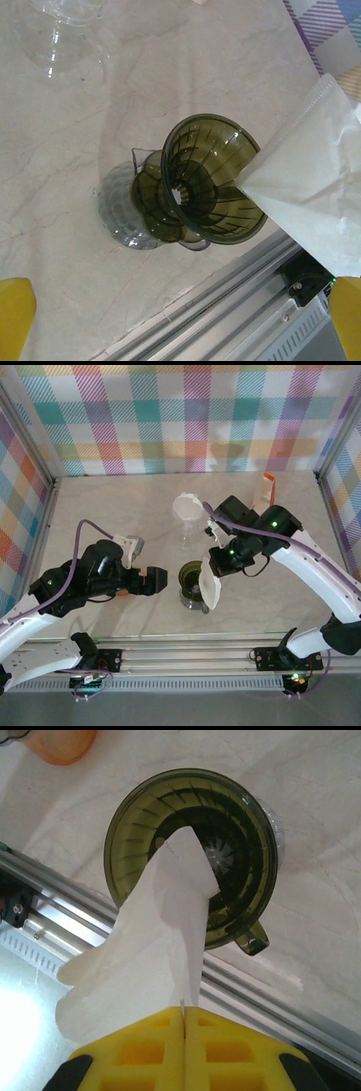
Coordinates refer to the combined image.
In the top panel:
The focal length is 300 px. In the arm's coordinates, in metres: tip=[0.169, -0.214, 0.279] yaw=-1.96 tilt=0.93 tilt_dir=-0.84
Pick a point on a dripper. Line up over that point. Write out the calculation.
Dripper: at (202, 177)
Going straight down, the gripper lands at: (55, 290)
Gap right in the picture ≈ 0.109 m
Gap up in the picture ≈ 0.106 m
Picture right, in the arm's axes = (cos(yaw), sin(yaw)) = (cos(-1.96), sin(-1.96)) = (-0.379, -0.925)
Picture up, in the arm's axes = (-sin(yaw), cos(yaw)) = (0.925, -0.379)
Move = gap right · picture right + gap up · picture up = 0.109 · (-0.379, -0.925) + 0.106 · (0.925, -0.379) = (0.057, -0.141) m
Goal = tip + move = (0.169, -0.214) + (0.057, -0.141) = (0.226, -0.355) m
Length of the move = √(0.057² + (-0.141)²) = 0.152 m
Already lined up (within 0.02 m)? 0.152 ≥ 0.02, so no
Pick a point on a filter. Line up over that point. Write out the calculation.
Filter: at (322, 184)
Going straight down, the gripper lands at: (55, 290)
Gap right in the picture ≈ 0.107 m
Gap up in the picture ≈ 0.059 m
Picture right, in the arm's axes = (cos(yaw), sin(yaw)) = (cos(-1.96), sin(-1.96)) = (-0.379, -0.925)
Picture up, in the arm's axes = (-sin(yaw), cos(yaw)) = (0.925, -0.379)
Move = gap right · picture right + gap up · picture up = 0.107 · (-0.379, -0.925) + 0.059 · (0.925, -0.379) = (0.014, -0.121) m
Goal = tip + move = (0.169, -0.214) + (0.014, -0.121) = (0.183, -0.335) m
Length of the move = √(0.014² + (-0.121)²) = 0.122 m
Already lined up (within 0.02 m)? 0.122 ≥ 0.02, so no
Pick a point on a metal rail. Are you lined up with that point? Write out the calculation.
Metal rail: at (244, 286)
Going straight down, the gripper lands at: (55, 290)
Gap right in the picture ≈ 0.253 m
Gap up in the picture ≈ 0.004 m
Picture right, in the arm's axes = (cos(yaw), sin(yaw)) = (cos(-1.96), sin(-1.96)) = (-0.379, -0.925)
Picture up, in the arm's axes = (-sin(yaw), cos(yaw)) = (0.925, -0.379)
Move = gap right · picture right + gap up · picture up = 0.253 · (-0.379, -0.925) + 0.004 · (0.925, -0.379) = (-0.092, -0.236) m
Goal = tip + move = (0.169, -0.214) + (-0.092, -0.236) = (0.077, -0.450) m
Length of the move = √((-0.092)² + (-0.236)²) = 0.253 m
Lined up (within 0.02 m)? 0.253 ≥ 0.02, so no
